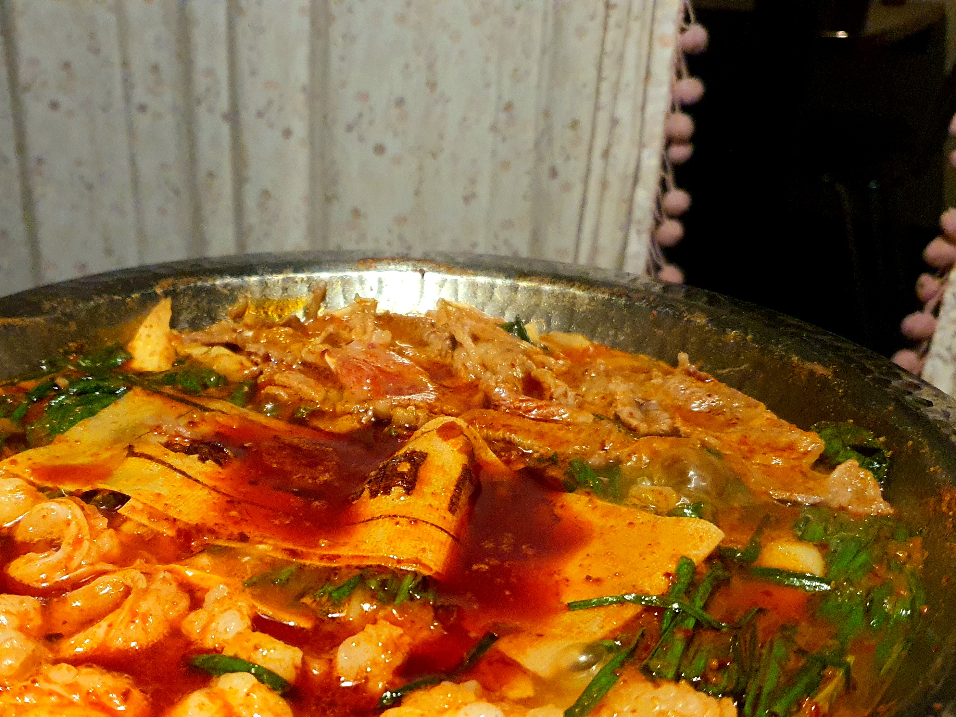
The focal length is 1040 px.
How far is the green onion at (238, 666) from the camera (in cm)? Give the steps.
Endpoints: (191, 657), (289, 682)
Real span ≈ 2.0 cm
Apparent span = √((289 − 191)² + (682 − 657)²) = 101 px
Distance = focal length × real span ÷ apparent span = 1040 × 2.0 ÷ 101 = 20.6 cm
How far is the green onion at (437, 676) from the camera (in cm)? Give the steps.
Endpoints: (378, 706), (497, 638)
Real span ≈ 2.7 cm
Apparent span = √((497 − 378)² + (706 − 638)²) = 137 px
Distance = focal length × real span ÷ apparent span = 1040 × 2.7 ÷ 137 = 20.5 cm
